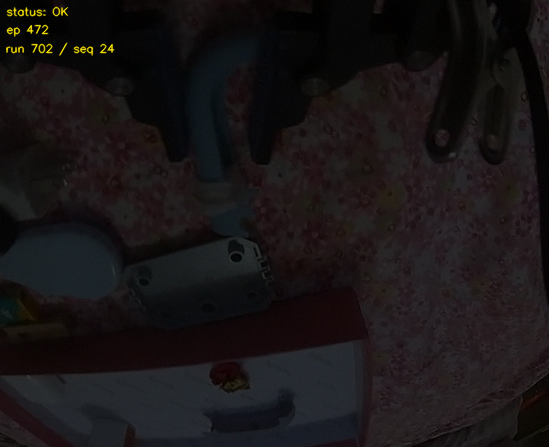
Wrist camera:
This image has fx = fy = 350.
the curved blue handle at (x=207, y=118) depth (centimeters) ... 11
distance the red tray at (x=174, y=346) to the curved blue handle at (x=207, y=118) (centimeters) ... 11
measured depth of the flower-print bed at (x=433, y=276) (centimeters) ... 17
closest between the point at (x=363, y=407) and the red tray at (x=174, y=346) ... red tray at (x=174, y=346)
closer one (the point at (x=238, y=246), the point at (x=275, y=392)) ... point at (x=238, y=246)
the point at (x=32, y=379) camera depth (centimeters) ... 18
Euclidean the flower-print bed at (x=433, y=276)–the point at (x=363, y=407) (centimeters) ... 10
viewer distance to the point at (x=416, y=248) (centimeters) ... 16
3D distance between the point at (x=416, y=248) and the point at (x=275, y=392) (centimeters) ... 14
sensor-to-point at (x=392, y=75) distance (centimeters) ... 12
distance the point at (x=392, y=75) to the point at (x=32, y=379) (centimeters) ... 27
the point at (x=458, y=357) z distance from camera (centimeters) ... 22
